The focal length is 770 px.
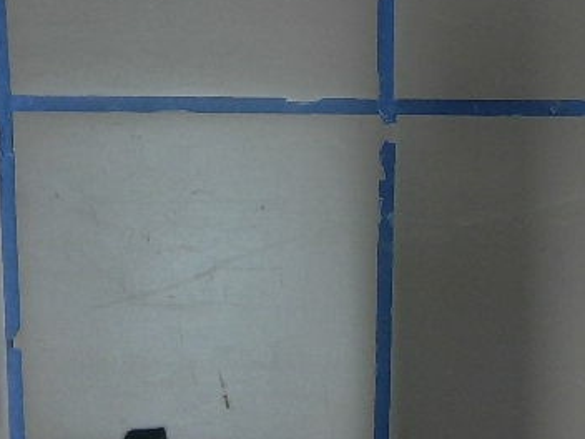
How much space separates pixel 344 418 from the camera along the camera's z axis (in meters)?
0.516

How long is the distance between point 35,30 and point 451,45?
0.844ft

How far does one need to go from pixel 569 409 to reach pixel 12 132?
400 mm

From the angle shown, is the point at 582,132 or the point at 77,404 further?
the point at 77,404

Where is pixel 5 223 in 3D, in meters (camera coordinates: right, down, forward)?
(-0.182, 0.002, 0.506)

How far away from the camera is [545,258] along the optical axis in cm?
48.7

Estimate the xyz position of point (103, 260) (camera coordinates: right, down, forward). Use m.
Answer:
(-0.121, 0.026, 0.506)

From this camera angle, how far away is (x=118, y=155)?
0.493 metres

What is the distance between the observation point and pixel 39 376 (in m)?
0.524

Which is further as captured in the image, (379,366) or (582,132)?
(379,366)

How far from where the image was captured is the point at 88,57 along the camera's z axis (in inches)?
18.97

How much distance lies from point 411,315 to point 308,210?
0.095 meters

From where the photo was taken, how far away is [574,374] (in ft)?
1.643

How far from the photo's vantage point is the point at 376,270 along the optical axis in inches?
19.52

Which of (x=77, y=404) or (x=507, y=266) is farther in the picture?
(x=77, y=404)

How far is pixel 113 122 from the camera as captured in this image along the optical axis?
489 millimetres

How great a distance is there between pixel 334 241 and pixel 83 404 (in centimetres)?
19.8

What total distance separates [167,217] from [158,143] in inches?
1.85

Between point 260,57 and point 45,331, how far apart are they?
22.6 centimetres

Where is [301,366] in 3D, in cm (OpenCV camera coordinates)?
(0.6, 9.6, 51.2)

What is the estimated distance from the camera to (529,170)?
0.477 m
